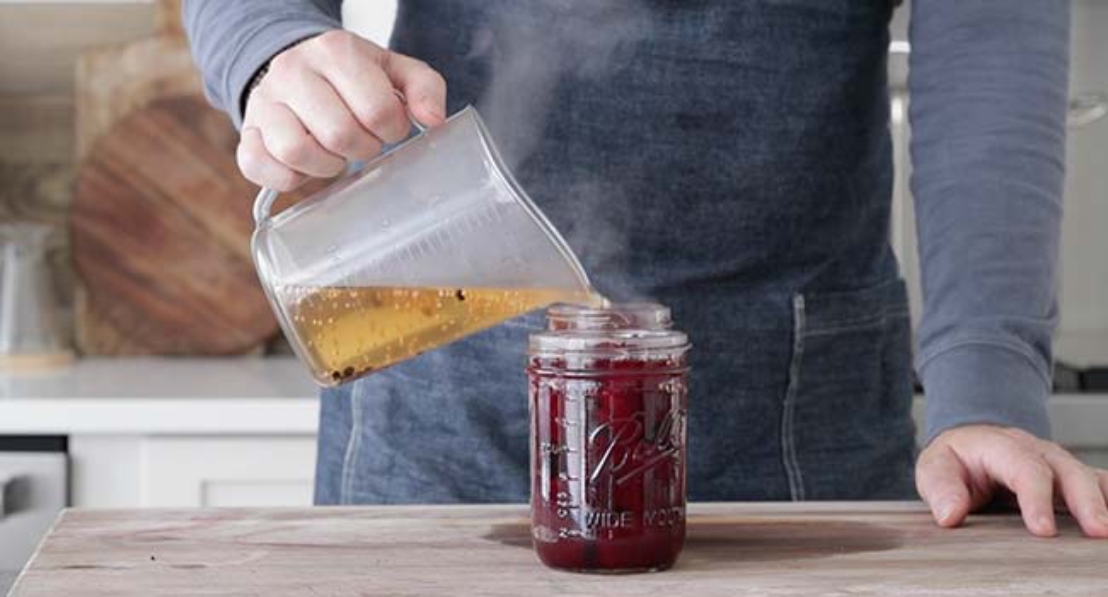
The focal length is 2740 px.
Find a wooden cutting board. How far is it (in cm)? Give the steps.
Position in the image: (171, 232)
Edge pixels: (147, 106), (195, 352)
Apparent size = √((195 − 147)² + (352 − 106)²) = 251 px
True size ≈ 26.0 cm
Distance from the camera = focal length × true size ÷ apparent size = 2740 × 26.0 ÷ 251 = 283.8 cm
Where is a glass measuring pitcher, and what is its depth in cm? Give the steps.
Position in the image: (409, 255)
Edge pixels: (266, 292), (542, 217)
Apparent size = √((542 − 266)² + (292 − 217)²) = 286 px
True size ≈ 16.0 cm
Distance from the camera = focal length × true size ÷ apparent size = 2740 × 16.0 ÷ 286 = 153.3 cm
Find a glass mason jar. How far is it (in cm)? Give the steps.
Position in the image: (609, 437)
Edge pixels: (609, 307), (609, 570)
Apparent size = 570 − 307 = 263 px
True size ≈ 14.3 cm
Distance from the camera = focal length × true size ÷ apparent size = 2740 × 14.3 ÷ 263 = 149.0 cm
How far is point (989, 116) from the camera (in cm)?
177.3
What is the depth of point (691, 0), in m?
1.85
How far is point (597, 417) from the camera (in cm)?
148.9
